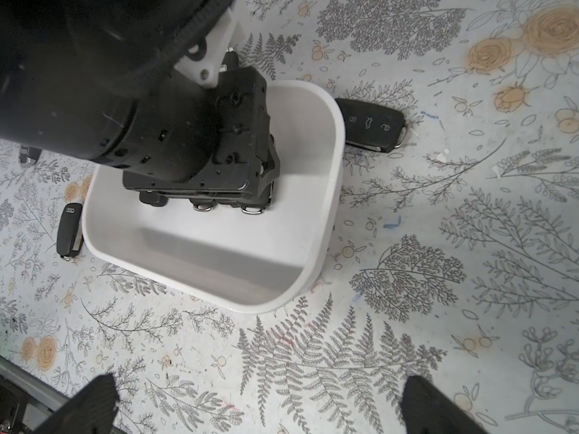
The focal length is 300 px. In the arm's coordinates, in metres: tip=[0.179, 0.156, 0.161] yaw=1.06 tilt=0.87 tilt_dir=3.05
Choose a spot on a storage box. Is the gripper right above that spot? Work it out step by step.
Storage box: at (336, 178)
Going straight down, the gripper lands at: (346, 353)
Offset right in the picture ≈ 0.014 m, ignoring height (the point only appears left of the landing spot because of the viewpoint)
Offset up in the picture ≈ 0.103 m
Picture right, in the arm's axes = (cos(yaw), sin(yaw)) = (cos(1.06), sin(1.06)) = (0.489, 0.872)
Picture up, in the arm's axes = (-sin(yaw), cos(yaw)) = (-0.872, 0.489)
Move = offset right × picture right + offset up × picture up = 0.014 × (0.489, 0.872) + 0.103 × (-0.872, 0.489) = (-0.083, 0.063) m
New position = tip + move = (0.179, 0.156) + (-0.083, 0.063) = (0.096, 0.219) m
Length of the move = √((-0.083)² + 0.063²) = 0.104 m
Lined up (within 0.02 m)? 0.104 ≥ 0.02, so no
